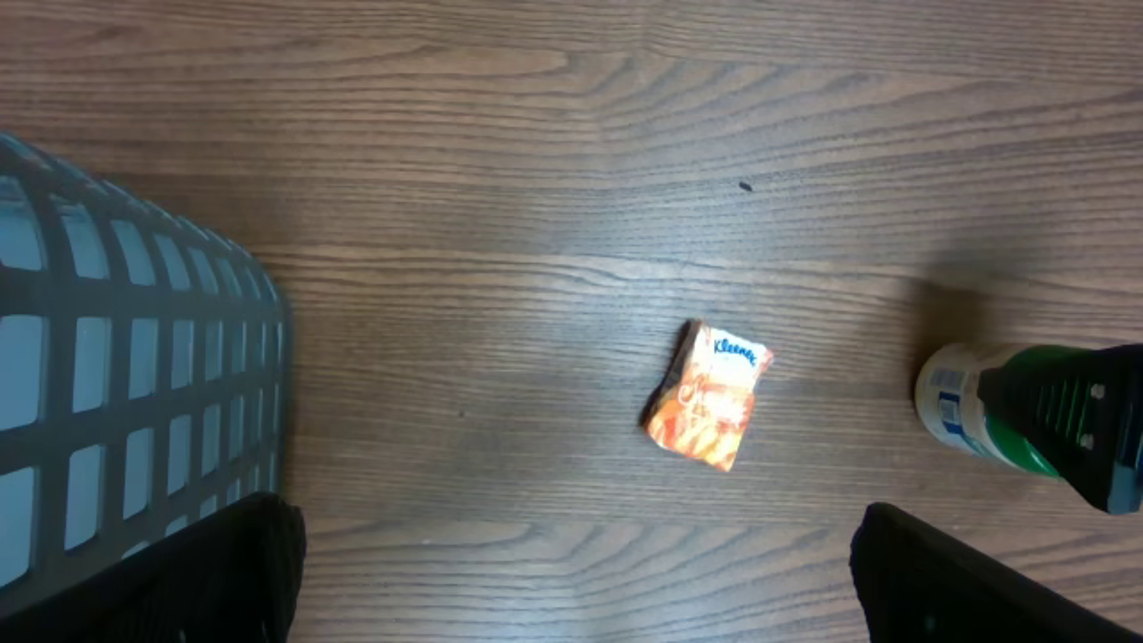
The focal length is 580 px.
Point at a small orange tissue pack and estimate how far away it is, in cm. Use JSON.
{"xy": [704, 399], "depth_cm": 32.3}
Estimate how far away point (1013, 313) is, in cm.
36.3
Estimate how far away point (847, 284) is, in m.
0.36
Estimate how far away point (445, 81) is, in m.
0.35
